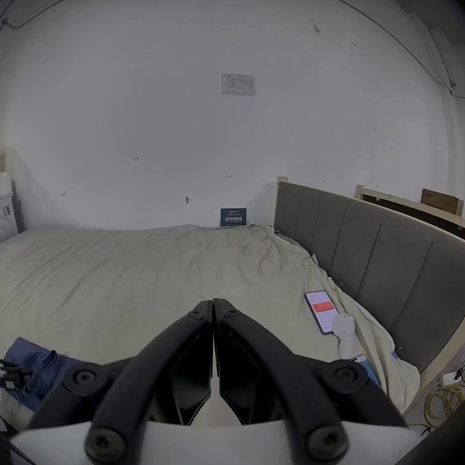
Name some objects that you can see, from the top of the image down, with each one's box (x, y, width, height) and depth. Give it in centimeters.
white paper notice: [222, 73, 33, 23], 98.6 cm
dark blue sign: [220, 208, 26, 19], 124.3 cm
smartphone: [305, 291, 33, 44], 42.6 cm

